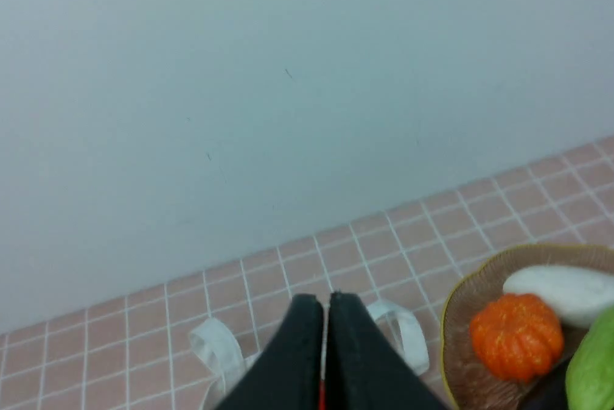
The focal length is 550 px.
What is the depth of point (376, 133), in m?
0.58
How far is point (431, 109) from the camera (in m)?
0.58
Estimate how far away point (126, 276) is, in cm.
63.5
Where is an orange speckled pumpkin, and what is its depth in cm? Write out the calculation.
Pixel: (515, 326)
Opposite edges: (486, 365), (551, 309)
Size in pixels = sqrt((551 - 486)^2 + (365 - 309)^2) = 86 px
Physical size: about 7.7 cm
Depth = focal length * physical size / size in pixels = 550 * 7.7 / 86 = 49.2 cm
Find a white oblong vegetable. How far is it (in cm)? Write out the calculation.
Pixel: (577, 290)
Opposite edges: (568, 324), (579, 267)
Size in pixels = sqrt((579 - 568)^2 + (324 - 267)^2) = 58 px
Physical size: about 5.6 cm
Depth = focal length * physical size / size in pixels = 550 * 5.6 / 58 = 53.1 cm
